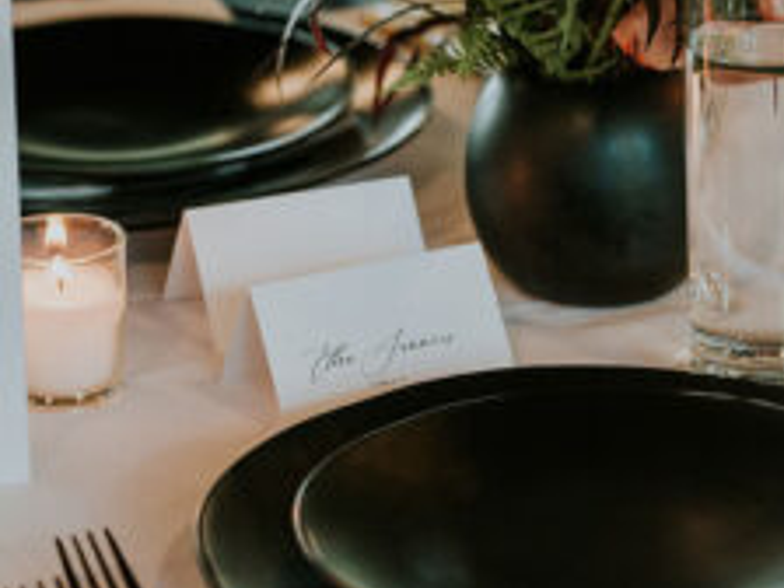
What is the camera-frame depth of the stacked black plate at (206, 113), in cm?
150.3
